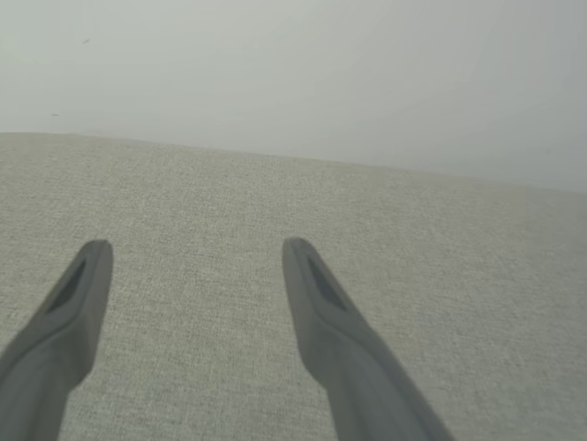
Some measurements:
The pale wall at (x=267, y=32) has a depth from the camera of 0.54 meters.
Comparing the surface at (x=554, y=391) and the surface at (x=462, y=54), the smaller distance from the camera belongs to the surface at (x=554, y=391).
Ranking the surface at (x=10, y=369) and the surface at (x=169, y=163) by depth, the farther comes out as the surface at (x=169, y=163).
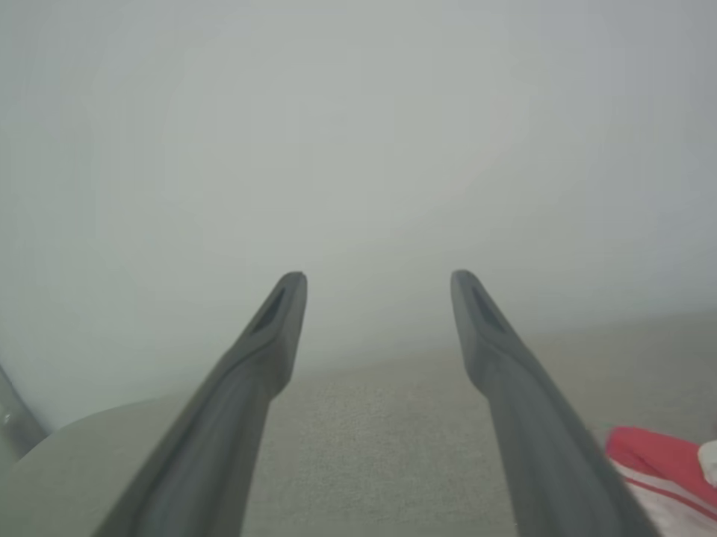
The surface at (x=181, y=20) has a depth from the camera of 0.48 meters.
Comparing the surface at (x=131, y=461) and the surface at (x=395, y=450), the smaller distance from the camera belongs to the surface at (x=395, y=450).
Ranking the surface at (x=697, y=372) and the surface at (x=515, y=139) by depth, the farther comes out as the surface at (x=515, y=139).
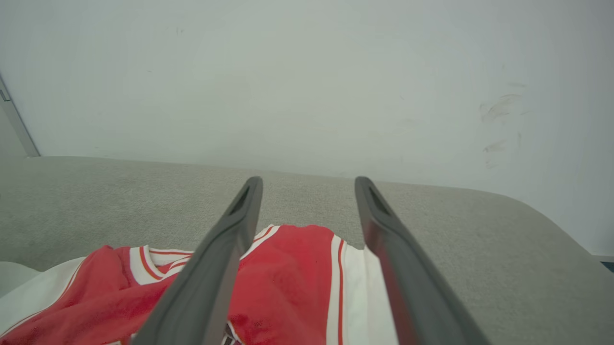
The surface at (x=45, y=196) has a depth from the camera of 0.34 meters.
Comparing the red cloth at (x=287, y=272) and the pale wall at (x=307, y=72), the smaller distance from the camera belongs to the red cloth.
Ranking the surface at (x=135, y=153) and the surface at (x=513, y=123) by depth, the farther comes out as the surface at (x=135, y=153).
